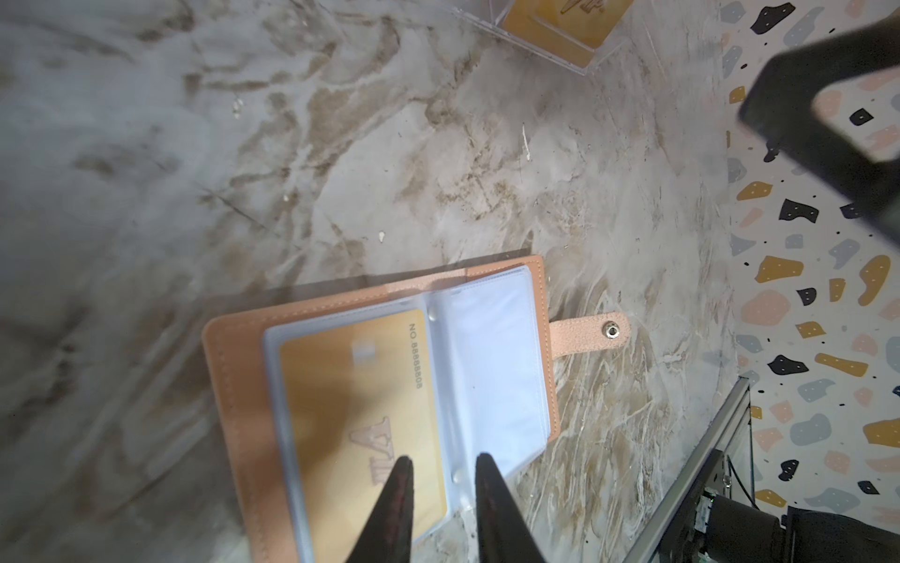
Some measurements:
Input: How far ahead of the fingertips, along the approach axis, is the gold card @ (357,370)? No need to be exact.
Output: 1 inch
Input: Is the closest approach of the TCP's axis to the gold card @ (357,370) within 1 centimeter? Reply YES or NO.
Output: NO
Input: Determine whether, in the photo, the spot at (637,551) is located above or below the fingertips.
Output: below
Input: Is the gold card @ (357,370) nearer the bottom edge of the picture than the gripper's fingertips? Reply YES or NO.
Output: NO
